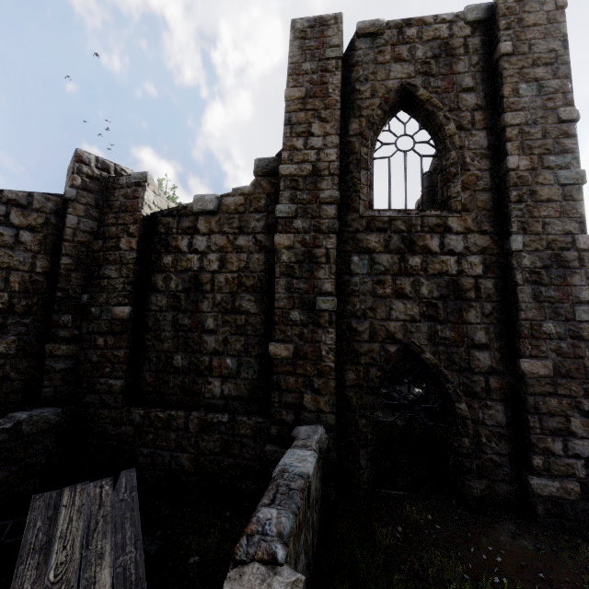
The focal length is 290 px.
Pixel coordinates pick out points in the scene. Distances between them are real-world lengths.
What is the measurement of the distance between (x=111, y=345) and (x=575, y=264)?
9.71 meters

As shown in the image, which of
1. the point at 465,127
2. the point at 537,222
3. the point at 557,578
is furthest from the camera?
the point at 465,127

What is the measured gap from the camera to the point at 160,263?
7.20 m

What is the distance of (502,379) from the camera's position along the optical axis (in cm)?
565

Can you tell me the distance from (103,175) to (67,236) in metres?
1.83

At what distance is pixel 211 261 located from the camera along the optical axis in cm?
697

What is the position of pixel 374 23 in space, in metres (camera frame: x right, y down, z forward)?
(1.96, -6.68, 7.26)

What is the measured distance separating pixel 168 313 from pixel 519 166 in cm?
815

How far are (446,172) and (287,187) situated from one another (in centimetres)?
357

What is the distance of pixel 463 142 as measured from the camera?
6.48 metres

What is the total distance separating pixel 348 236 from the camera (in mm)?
6516

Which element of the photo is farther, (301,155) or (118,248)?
(118,248)

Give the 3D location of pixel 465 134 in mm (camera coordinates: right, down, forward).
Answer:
(3768, -3524, 6500)

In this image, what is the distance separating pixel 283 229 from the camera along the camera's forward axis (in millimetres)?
6426

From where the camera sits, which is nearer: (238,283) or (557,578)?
(557,578)

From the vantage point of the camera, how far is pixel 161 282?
713 centimetres

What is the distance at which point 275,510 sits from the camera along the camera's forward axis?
283cm

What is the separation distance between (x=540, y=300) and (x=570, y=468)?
9.51 feet

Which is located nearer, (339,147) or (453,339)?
(453,339)

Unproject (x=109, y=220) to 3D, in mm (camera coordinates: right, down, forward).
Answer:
(-4619, -1845, 7336)

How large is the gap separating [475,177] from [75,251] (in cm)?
926

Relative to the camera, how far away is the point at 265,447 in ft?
19.0

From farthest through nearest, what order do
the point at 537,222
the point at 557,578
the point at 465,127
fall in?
the point at 465,127 → the point at 537,222 → the point at 557,578
